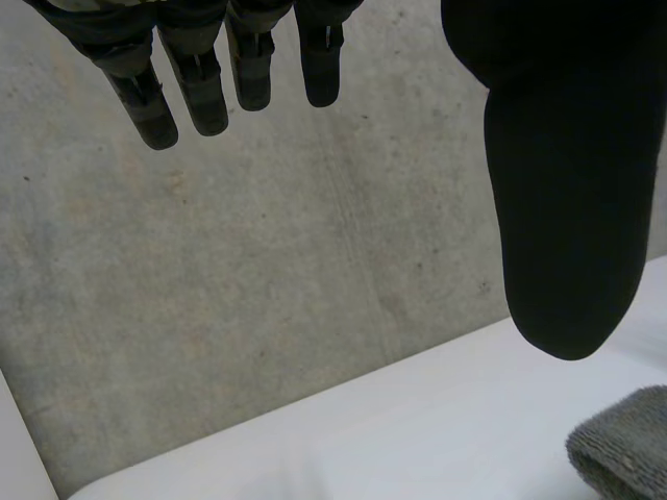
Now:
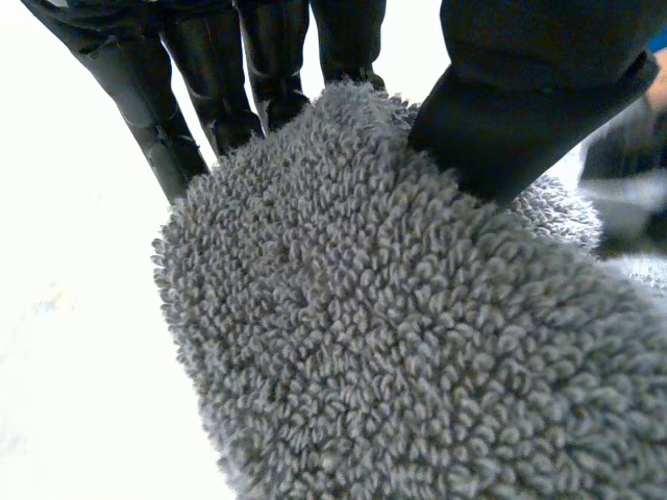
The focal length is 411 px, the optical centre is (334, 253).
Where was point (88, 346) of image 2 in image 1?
[187, 239]
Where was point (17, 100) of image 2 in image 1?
out of view
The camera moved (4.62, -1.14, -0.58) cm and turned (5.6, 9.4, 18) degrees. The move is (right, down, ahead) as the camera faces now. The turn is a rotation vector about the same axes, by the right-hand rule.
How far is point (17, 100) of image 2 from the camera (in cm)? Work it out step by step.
Same point in image 1: out of view, so can't triangulate
Depth by eye ≈ 59.8 cm
